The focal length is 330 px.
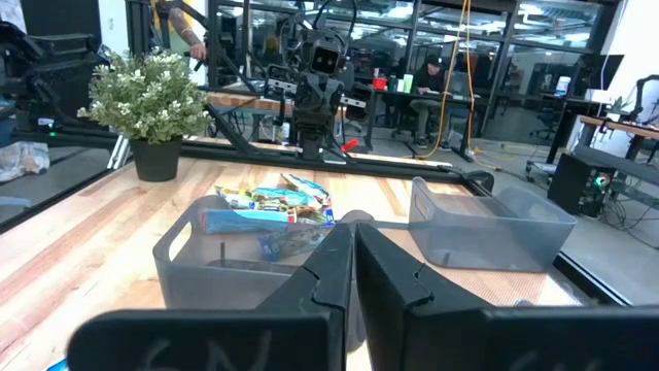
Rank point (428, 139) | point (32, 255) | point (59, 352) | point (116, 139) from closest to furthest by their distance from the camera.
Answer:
point (59, 352) → point (32, 255) → point (116, 139) → point (428, 139)

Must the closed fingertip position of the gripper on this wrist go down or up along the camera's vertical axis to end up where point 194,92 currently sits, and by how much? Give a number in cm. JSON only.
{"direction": "up", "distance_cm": 17.0}

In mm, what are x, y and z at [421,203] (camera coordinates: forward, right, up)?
(492, 138, -31)

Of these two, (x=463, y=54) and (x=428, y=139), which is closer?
(x=463, y=54)

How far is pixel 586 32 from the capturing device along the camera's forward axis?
14.314ft

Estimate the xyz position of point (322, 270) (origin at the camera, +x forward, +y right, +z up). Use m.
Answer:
(0.073, -0.001, -0.019)

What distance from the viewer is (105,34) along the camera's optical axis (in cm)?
284.1

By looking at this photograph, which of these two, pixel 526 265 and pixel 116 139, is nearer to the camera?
pixel 526 265

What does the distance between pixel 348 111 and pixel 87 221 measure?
0.43 m

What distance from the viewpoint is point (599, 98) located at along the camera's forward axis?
342.7 cm

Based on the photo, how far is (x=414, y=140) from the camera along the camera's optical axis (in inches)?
198.70

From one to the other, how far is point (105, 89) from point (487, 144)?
5488mm

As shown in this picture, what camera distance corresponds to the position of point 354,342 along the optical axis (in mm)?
297

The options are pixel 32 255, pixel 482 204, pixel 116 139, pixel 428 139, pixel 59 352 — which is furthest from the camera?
pixel 428 139

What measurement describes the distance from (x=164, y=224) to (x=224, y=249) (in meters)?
0.12

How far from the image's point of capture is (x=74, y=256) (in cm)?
37.3

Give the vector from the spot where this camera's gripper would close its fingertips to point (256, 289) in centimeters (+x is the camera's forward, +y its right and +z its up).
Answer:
(15.1, -6.5, -6.4)

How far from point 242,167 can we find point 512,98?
502.9cm

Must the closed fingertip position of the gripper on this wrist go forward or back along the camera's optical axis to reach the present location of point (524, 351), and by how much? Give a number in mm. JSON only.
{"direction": "back", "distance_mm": 74}

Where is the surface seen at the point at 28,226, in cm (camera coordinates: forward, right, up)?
(41.6, -37.4, -5.5)

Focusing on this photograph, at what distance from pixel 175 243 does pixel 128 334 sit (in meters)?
0.32

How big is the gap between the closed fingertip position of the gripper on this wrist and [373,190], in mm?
580

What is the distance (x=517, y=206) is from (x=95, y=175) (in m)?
0.72

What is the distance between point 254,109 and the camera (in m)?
1.68

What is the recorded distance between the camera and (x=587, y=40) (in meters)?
4.39

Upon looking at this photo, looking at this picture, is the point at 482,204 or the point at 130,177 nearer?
the point at 482,204

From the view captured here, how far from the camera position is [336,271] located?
72mm
